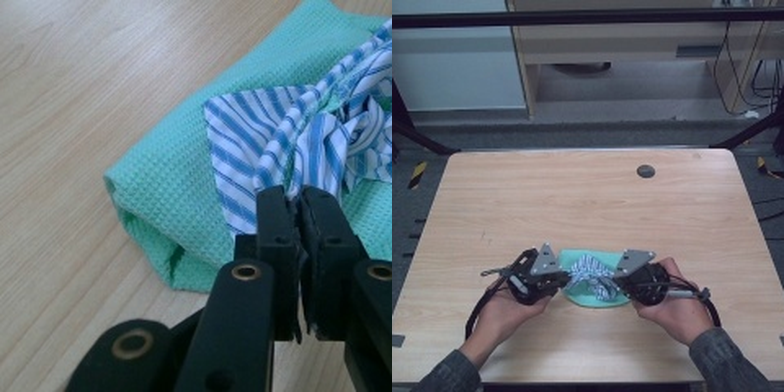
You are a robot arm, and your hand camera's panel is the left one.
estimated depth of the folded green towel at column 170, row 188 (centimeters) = 14.7
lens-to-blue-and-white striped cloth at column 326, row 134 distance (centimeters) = 12.4
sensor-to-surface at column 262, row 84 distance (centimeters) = 16.9
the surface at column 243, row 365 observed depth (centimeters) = 5.0
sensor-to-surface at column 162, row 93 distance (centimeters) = 21.2
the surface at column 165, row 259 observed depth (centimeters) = 15.8
